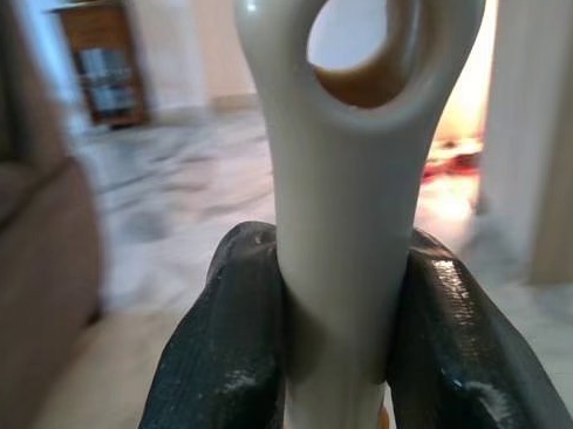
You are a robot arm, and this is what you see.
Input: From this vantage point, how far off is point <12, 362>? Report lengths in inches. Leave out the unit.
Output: 34.5
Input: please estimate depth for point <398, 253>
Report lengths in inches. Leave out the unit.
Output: 2.7
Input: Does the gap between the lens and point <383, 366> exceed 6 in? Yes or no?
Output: no
